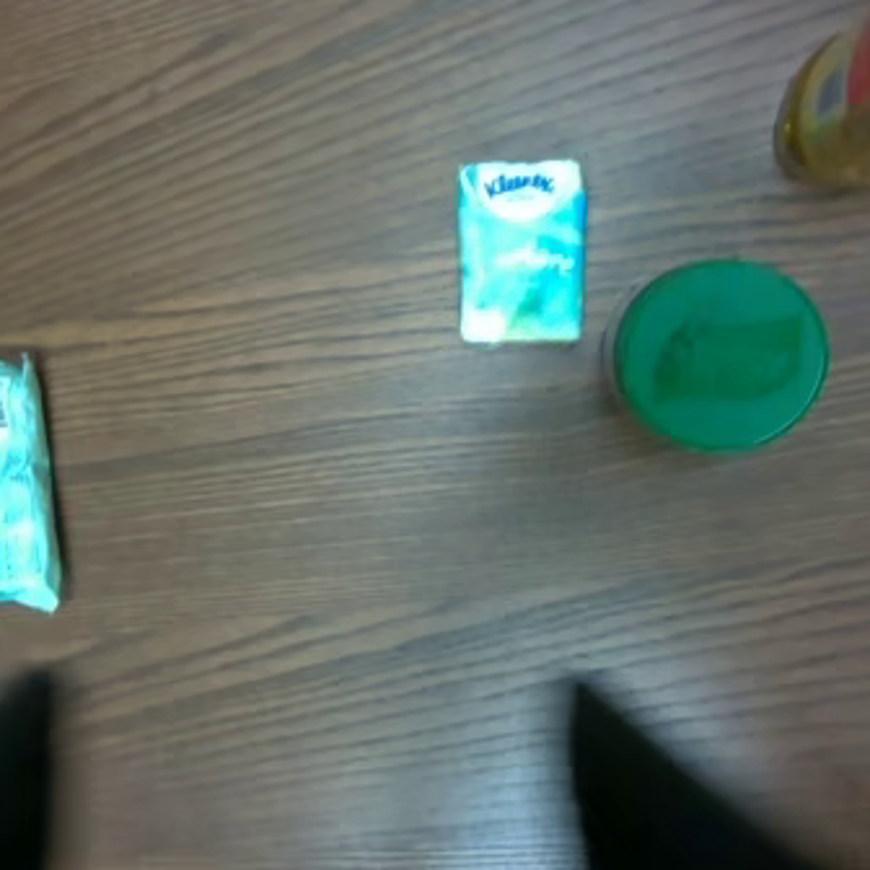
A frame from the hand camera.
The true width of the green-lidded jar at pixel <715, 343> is 6.6 cm.
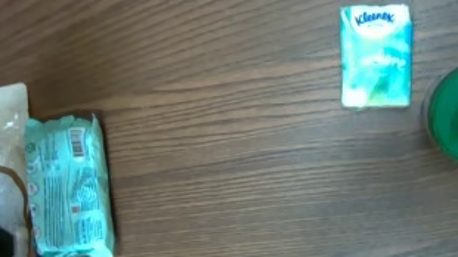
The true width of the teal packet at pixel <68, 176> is 7.4 cm.
